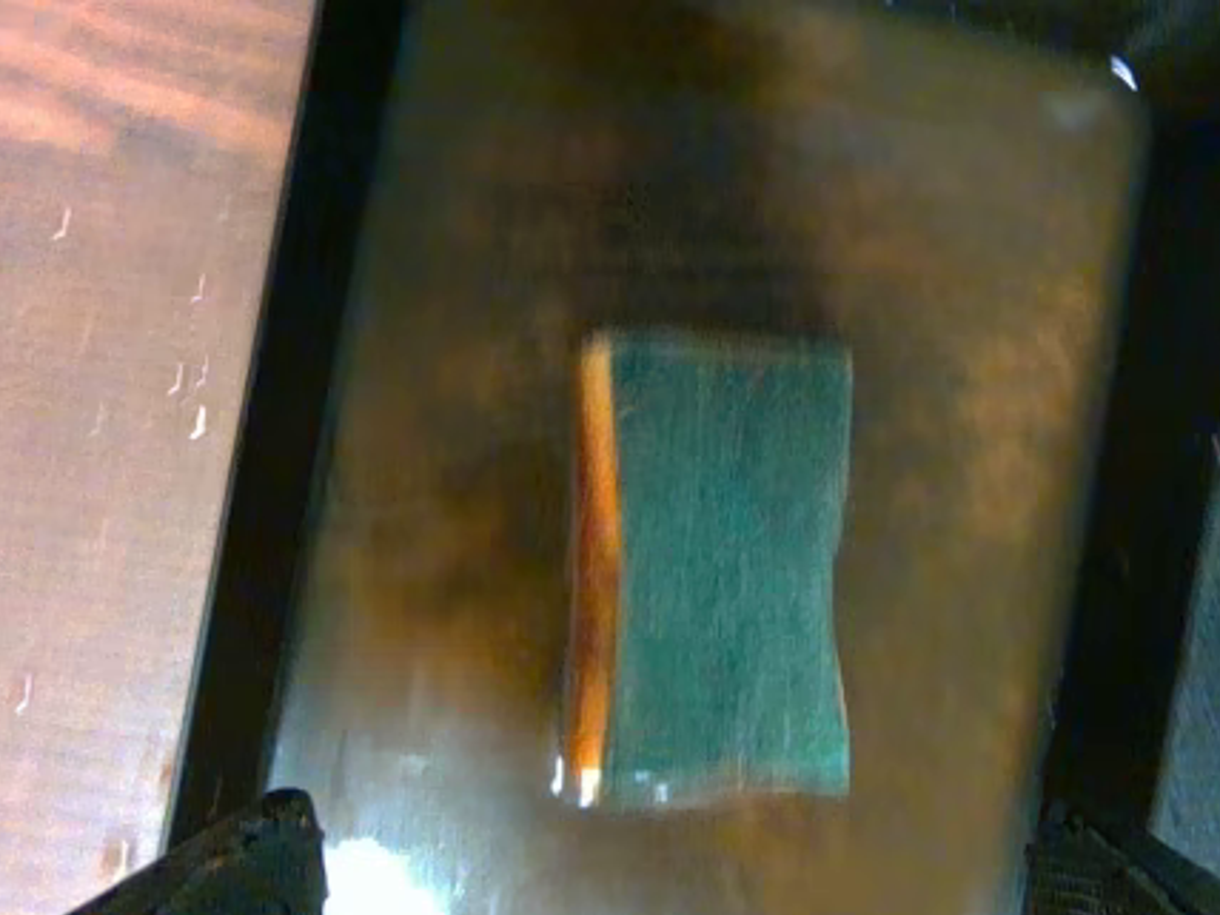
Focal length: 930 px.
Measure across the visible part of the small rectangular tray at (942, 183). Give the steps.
Actual size ≈ 18.9 cm
Opposite edges: (242, 427), (1189, 574)
Size in the image = sqrt((1189 - 242)^2 + (574 - 427)^2) = 958 px
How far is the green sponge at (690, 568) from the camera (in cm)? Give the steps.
Actual size ≈ 4.9 cm
Opposite edges: (578, 568), (832, 570)
Size in the image = sqrt((832 - 578)^2 + (570 - 568)^2) = 254 px
Distance = focal length * actual size / size in the image = 930 * 4.9 / 254 = 17.9 cm
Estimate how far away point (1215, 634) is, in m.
0.23
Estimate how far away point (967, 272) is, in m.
0.22
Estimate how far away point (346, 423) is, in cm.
19.3
